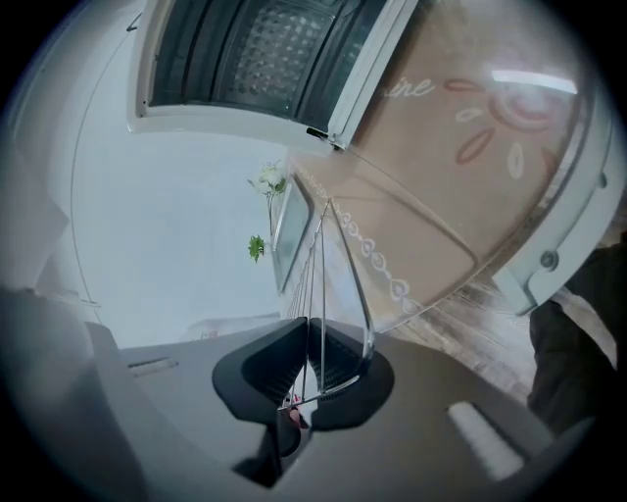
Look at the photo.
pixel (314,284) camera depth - 0.244 m.
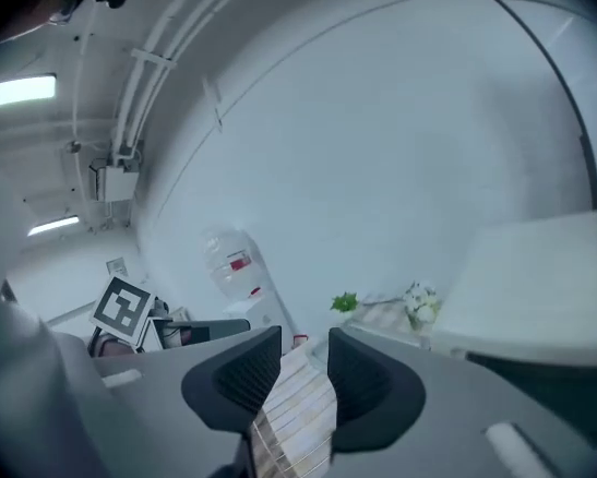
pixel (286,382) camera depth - 0.365 m.
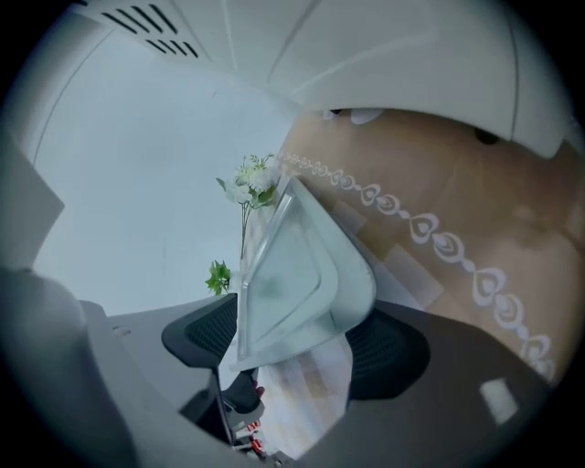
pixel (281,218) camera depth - 0.237 m.
